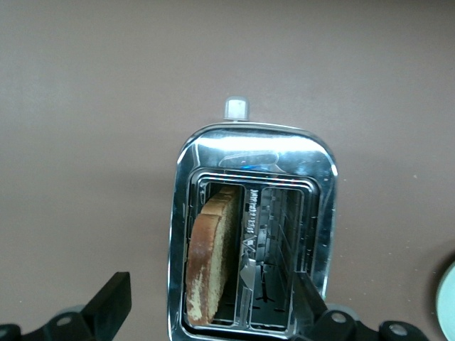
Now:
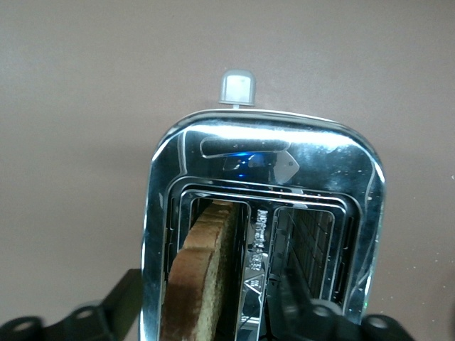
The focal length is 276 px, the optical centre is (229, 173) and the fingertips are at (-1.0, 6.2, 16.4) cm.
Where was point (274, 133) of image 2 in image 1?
[260, 137]
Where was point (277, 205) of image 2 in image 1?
[264, 186]
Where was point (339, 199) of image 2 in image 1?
[306, 182]
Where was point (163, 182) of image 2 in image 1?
[186, 172]
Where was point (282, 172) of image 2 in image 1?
[266, 163]
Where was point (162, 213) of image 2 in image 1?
[185, 194]
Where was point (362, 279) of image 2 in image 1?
[325, 237]
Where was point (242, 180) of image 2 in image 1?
[239, 169]
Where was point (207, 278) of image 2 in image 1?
[217, 231]
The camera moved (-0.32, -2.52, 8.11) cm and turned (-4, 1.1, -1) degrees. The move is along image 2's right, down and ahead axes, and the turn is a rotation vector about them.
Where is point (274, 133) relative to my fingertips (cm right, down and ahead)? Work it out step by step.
Same point in image 1: (260, 137)
Lens distortion: small
Without the rotation = (260, 137) rotated by (4, -1.1, 1) degrees = (256, 118)
Disparity in x = 256 - 274 = -18 px
Pixels from centre = 256 - 229 = 27 px
Depth = (focal length * move right - pixels from centre * move ahead) / disparity = (276 * (-0.32) - 27 * 8.11) / (-18) = (-88.32 - 218.97) / (-18) = -307.29 / (-18) = 17.1 cm
Right of the camera = (x - centre x) * depth / focal length = (274 - 229) * 17.1 / 276 = 2.8 cm
Down from the camera = (y - centre y) * depth / focal length = (133 - 173) * 17.1 / 276 = -2.5 cm
From the fingertips = (right, down, depth) - fingertips = (2.8, -2.5, 17.1) - (-1.0, 6.2, 16.4) = (3.8, -8.7, 0.7) cm
Between the fingers? no
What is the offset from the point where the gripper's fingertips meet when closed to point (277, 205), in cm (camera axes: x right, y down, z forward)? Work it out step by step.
Same point in image 1: (264, 186)
Lens distortion: small
Without the rotation = (264, 186) rotated by (4, -1.1, 1) degrees = (259, 167)
Disparity in y = 167 - 205 = -38 px
Pixels from centre = 167 - 173 = -6 px
Depth = (focal length * move down - pixels from centre * move ahead) / disparity = (276 * (-2.52) - (-6) * 8.11) / (-38) = (-695.52 - (-48.66)) / (-38) = -646.86 / (-38) = 17.0 cm
Right of the camera = (x - centre x) * depth / focal length = (277 - 229) * 17.0 / 276 = 3.0 cm
Down from the camera = (y - centre y) * depth / focal length = (205 - 173) * 17.0 / 276 = 2.0 cm
From the fingertips = (right, down, depth) - fingertips = (3.0, 2.0, 17.0) - (-1.0, 6.2, 16.4) = (4.0, -4.2, 0.6) cm
Between the fingers? no
